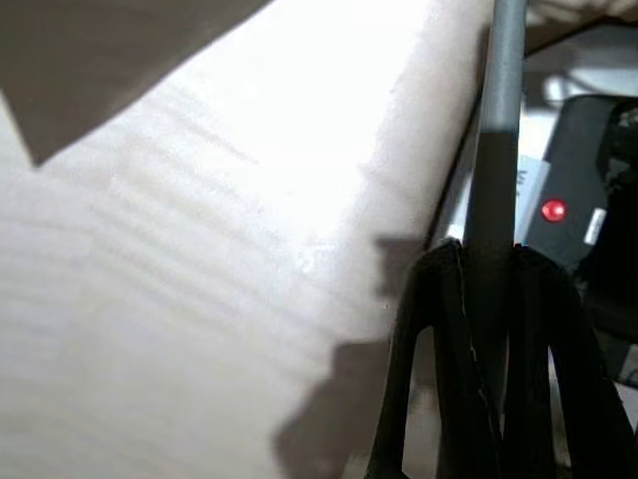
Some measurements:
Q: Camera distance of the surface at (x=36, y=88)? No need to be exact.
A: approximately 32 cm
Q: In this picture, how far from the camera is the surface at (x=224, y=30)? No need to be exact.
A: approximately 31 cm
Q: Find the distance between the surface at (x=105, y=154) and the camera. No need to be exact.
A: approximately 31 cm
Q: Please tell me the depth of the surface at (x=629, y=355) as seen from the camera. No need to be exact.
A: approximately 80 cm
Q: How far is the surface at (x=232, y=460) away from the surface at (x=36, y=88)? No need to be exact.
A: approximately 18 cm
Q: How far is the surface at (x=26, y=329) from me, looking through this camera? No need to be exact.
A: approximately 32 cm
